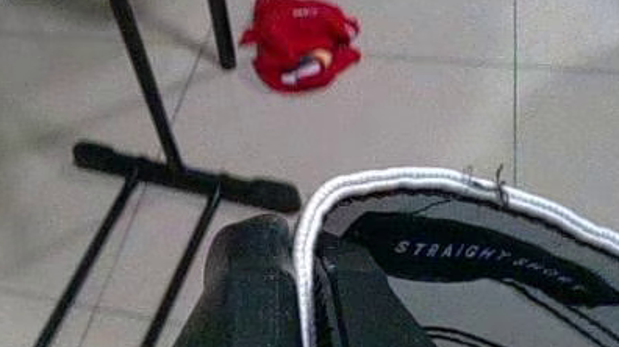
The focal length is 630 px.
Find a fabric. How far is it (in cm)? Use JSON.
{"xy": [302, 36], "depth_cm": 112.1}
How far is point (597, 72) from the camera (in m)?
1.039
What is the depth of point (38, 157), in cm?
112.2
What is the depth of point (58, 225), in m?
1.028
